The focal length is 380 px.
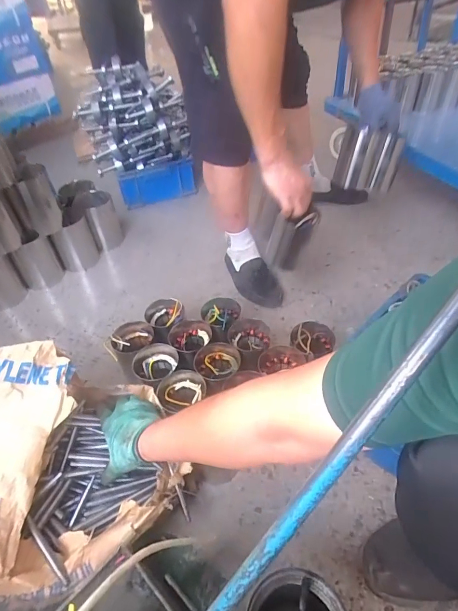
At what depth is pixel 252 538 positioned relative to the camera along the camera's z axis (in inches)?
24.17

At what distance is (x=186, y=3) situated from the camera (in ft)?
2.13

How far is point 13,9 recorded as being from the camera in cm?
179.4

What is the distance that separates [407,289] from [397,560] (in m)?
0.50

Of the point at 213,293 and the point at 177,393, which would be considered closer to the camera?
the point at 177,393

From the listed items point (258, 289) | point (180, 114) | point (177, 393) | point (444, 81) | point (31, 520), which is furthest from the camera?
point (180, 114)

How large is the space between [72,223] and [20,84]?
4.391ft

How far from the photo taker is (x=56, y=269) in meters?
1.18

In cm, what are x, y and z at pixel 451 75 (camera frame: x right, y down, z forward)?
(73.5, -76.2, 125.7)

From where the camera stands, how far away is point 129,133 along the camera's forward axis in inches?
52.73

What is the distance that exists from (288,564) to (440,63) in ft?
5.00

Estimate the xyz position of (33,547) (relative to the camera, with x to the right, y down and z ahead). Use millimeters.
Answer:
(-270, 333, 523)

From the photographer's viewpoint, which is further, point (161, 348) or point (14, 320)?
point (14, 320)

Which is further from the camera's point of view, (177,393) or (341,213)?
(341,213)

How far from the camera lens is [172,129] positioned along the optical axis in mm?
1373

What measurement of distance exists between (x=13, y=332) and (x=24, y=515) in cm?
62.4

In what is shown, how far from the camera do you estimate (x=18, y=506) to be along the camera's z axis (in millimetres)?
526

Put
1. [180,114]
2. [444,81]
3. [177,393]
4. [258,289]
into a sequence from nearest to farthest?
[177,393] < [258,289] < [444,81] < [180,114]

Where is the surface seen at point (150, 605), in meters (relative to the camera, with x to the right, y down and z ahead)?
(-0.078, 0.299, 0.379)

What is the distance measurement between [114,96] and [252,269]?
0.80 meters

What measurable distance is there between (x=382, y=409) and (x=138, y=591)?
350mm

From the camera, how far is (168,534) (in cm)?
63.7

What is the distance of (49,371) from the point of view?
0.61m
